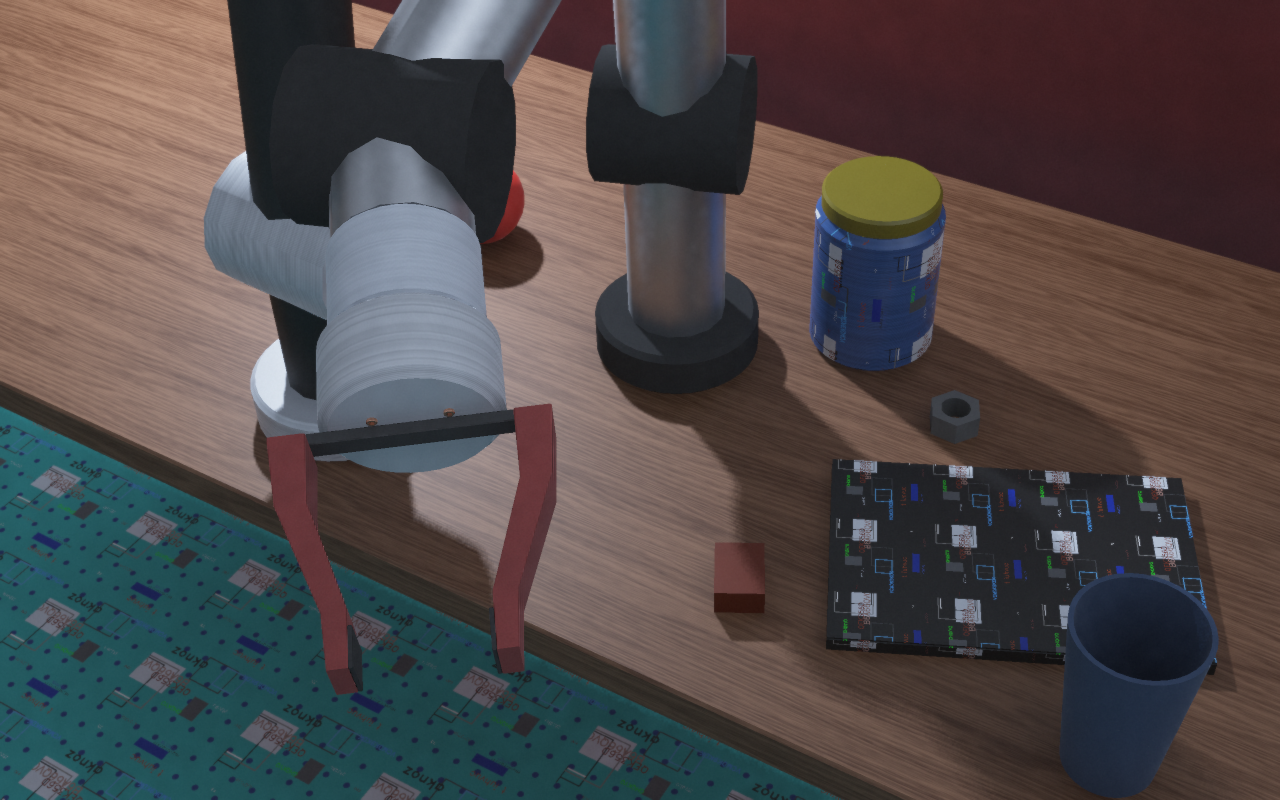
**How long is the cup?**
~125 millimetres.

**wondering how long the block is**
~45 millimetres.

**How far away does the block sit from the point where this was shot?**
~1018 millimetres.

**Pick the nearer of the cup and the book.**
The cup.

**Give your best guess for how wide the nut is.**
~33 millimetres.

